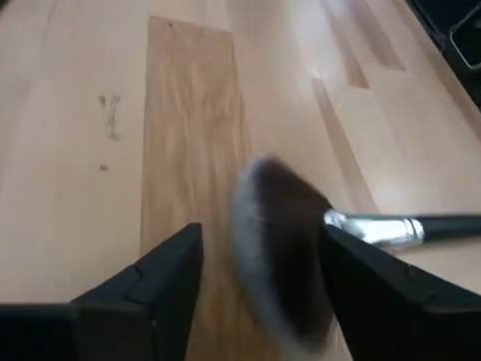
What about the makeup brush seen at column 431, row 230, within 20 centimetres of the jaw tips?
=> yes
